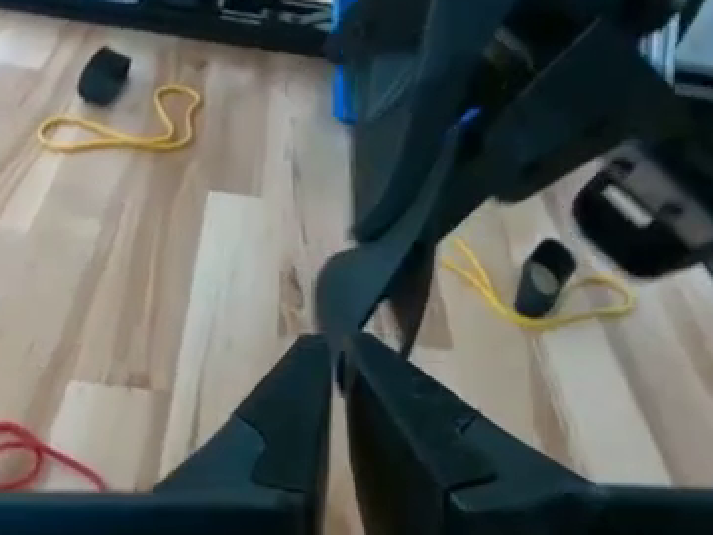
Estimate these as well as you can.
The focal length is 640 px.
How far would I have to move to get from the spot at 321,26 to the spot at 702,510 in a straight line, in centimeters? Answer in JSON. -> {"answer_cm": 53.2}
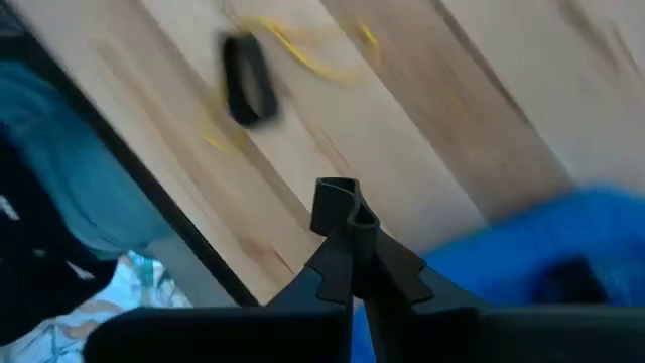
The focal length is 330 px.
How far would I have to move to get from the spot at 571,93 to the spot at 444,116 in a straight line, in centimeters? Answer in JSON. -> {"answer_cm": 5.4}
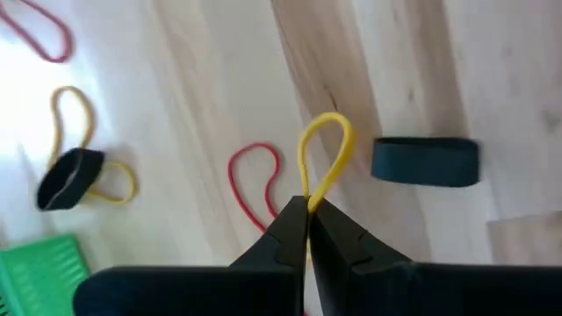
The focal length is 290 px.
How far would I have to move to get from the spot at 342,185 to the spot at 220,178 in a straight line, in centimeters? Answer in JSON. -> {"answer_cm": 8.2}
